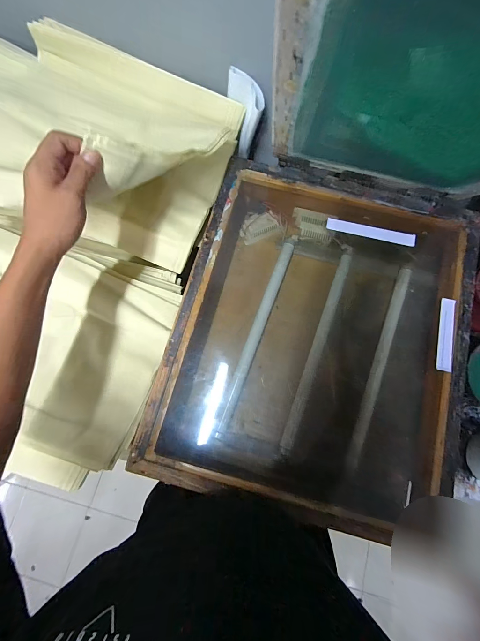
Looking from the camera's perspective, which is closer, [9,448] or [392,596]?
[9,448]

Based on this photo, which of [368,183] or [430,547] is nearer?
[368,183]

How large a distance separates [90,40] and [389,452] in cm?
100.1

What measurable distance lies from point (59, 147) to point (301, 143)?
0.332 meters

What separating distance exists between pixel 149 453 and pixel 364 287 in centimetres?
55.2

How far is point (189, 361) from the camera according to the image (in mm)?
612

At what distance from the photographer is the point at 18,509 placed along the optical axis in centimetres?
122.5

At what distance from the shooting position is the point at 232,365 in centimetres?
61.5

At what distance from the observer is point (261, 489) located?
0.440 metres

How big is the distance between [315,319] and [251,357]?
0.516ft

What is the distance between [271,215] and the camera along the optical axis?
0.654m

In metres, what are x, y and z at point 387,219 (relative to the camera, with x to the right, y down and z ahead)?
(0.313, -0.213, 0.583)

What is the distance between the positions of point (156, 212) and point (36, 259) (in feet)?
0.928

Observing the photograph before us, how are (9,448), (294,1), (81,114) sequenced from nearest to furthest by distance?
(294,1) → (9,448) → (81,114)

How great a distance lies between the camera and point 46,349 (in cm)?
50.1

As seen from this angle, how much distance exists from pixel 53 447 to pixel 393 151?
2.167 ft

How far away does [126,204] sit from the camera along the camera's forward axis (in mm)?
531

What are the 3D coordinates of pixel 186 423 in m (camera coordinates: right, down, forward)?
(-0.106, 0.208, 0.583)

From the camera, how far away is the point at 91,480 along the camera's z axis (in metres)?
1.280

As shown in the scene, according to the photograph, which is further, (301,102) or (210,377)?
(210,377)

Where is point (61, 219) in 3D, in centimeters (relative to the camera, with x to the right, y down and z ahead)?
(-19.2, -10.9, 31.5)

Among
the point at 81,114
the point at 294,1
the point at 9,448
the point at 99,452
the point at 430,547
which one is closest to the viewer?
the point at 294,1

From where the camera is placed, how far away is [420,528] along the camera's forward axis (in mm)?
1141
